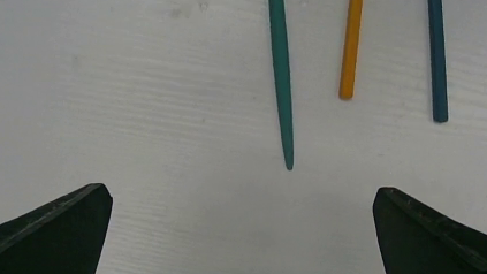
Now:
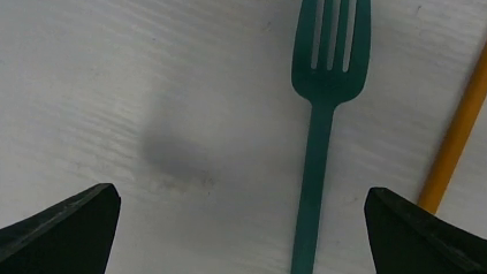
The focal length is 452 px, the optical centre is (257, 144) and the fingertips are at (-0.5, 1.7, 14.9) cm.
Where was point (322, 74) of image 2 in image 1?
out of view
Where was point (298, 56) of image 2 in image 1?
out of view
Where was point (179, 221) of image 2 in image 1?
[187, 42]
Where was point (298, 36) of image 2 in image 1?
out of view
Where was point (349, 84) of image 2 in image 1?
out of view
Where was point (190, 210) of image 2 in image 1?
[194, 31]
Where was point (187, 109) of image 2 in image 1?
out of view
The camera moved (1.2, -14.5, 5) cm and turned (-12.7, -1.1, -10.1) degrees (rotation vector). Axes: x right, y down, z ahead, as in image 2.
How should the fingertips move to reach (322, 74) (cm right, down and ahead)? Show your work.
In image 1: out of view, so can't triangulate
Depth ≈ 14.6 cm
Right of the camera = (x − centre x) × depth ÷ focal length = (322 − 257) × 14.6 ÷ 452 = 2.1 cm
Down from the camera = (y − centre y) × depth ÷ focal length = (74 − 144) × 14.6 ÷ 452 = -2.3 cm
Offset = (right, down, depth) − fingertips = (2.1, -2.3, 14.6) − (-0.5, 1.7, 14.9) = (2.6, -4.0, -0.3) cm
Would the fingertips close on that exact spot? no
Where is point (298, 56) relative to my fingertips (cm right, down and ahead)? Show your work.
In image 1: out of view, so can't triangulate
Depth ≈ 14.4 cm
Right of the camera = (x − centre x) × depth ÷ focal length = (298 − 257) × 14.4 ÷ 452 = 1.3 cm
Down from the camera = (y − centre y) × depth ÷ focal length = (56 − 144) × 14.4 ÷ 452 = -2.8 cm
Offset = (right, down, depth) − fingertips = (1.3, -2.8, 14.4) − (-0.5, 1.7, 14.9) = (1.8, -4.5, -0.5) cm
Would the fingertips close on that exact spot? no
